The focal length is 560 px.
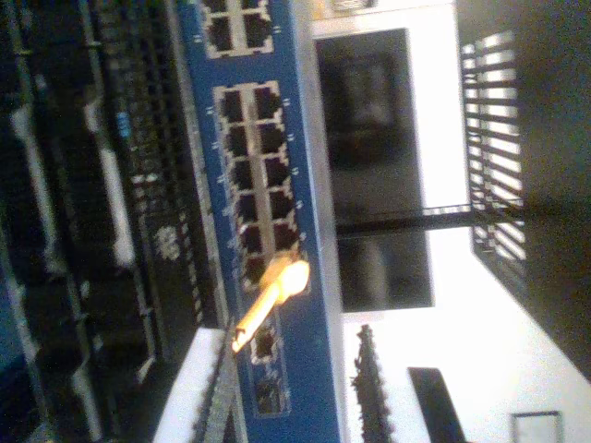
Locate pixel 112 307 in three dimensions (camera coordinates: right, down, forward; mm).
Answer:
(-79, 37, 236)

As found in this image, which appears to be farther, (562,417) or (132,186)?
(562,417)

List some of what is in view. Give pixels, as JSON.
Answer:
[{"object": "thin yellow network cable", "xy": [269, 291]}]

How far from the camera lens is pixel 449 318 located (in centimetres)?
282.1

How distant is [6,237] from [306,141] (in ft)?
0.41

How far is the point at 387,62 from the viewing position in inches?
73.03

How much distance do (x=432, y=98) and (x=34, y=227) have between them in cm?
177.7

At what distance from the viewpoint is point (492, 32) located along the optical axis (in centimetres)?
47.7

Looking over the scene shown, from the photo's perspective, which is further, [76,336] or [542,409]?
[542,409]

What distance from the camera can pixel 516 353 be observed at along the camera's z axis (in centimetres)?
284.2

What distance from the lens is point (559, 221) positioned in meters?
0.38

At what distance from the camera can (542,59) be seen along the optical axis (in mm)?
373

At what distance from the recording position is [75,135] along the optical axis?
0.712 ft

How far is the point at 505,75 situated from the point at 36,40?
36.0 cm

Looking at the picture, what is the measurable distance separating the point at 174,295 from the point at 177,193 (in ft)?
0.14

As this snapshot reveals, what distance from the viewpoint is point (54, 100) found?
215 mm

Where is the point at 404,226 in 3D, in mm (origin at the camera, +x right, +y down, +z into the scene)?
(170, 12, 940)
